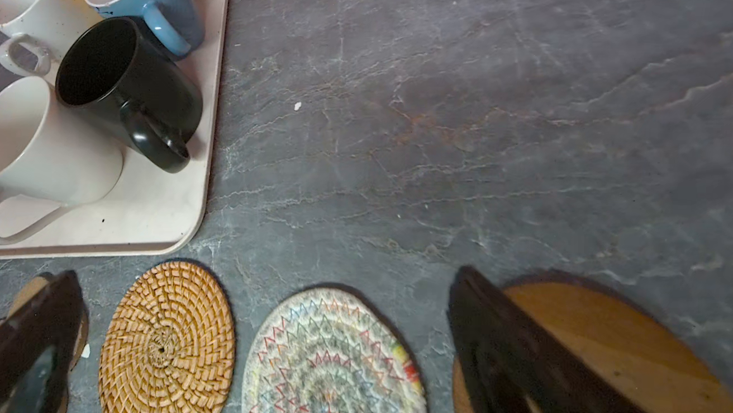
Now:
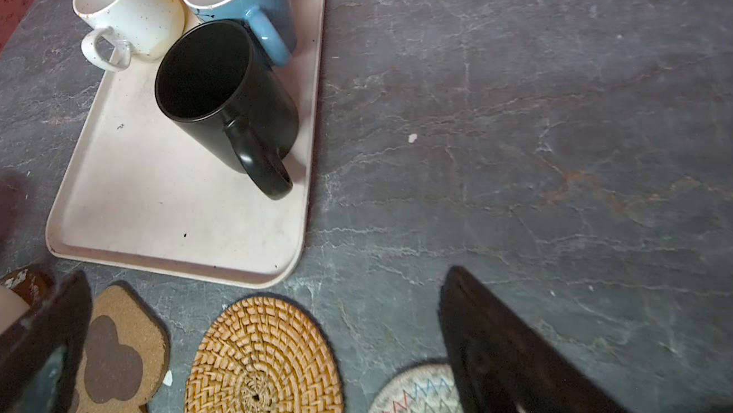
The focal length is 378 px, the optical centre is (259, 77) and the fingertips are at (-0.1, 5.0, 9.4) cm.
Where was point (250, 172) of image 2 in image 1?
[143, 149]
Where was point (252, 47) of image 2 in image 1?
[140, 34]
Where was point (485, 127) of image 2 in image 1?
[354, 89]
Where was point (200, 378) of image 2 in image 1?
[114, 343]
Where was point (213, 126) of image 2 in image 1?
[111, 111]
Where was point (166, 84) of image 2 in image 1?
[66, 77]
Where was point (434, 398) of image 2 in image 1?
[305, 317]
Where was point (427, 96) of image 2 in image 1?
[310, 69]
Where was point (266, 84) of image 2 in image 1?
[160, 69]
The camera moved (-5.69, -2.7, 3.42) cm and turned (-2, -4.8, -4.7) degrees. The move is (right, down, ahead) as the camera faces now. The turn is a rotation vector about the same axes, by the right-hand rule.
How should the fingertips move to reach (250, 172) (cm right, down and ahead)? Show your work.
Same point in image 1: (143, 149)
Lens distortion: small
With the camera's turn undone = (143, 149) rotated by (2, 4.8, 4.7) degrees = (173, 126)
Parallax in x = 173 - 250 = -77 px
Pixels from centre = 173 - 259 = -86 px
Depth = (focal length * move right - pixels from centre * move ahead) / parallax = (378 * (-5.69) - (-86) * 3.42) / (-77) = (-2150.82 - (-294.12)) / (-77) = -1856.7 / (-77) = 24.1 cm
Right of the camera ≈ -0.6 cm
Down from the camera ≈ 5.7 cm
Offset = (right, down, depth) - fingertips = (-0.6, 5.7, 24.1) - (-0.1, 5.0, 9.4) = (-0.5, 0.7, 14.7) cm
Between the fingers? no
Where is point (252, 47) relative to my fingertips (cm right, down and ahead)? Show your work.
Same point in image 1: (140, 34)
Lens distortion: small
With the camera's turn undone = (140, 34) rotated by (2, 4.8, 4.7) degrees = (178, 13)
Parallax in x = 178 - 252 = -74 px
Pixels from centre = 178 - 259 = -81 px
Depth = (focal length * move right - pixels from centre * move ahead) / parallax = (378 * (-5.69) - (-81) * 3.42) / (-74) = (-2150.82 - (-277.02)) / (-74) = -1873.8 / (-74) = 25.3 cm
Right of the camera = (x - centre x) * depth / focal length = (252 - 259) * 25.3 / 378 = -0.5 cm
Down from the camera = (y - centre y) * depth / focal length = (47 - 77) * 25.3 / 378 = -2.0 cm
Offset = (right, down, depth) - fingertips = (-0.5, -2.0, 25.3) - (-0.1, 5.0, 9.4) = (-0.4, -7.0, 15.9) cm
Between the fingers? no
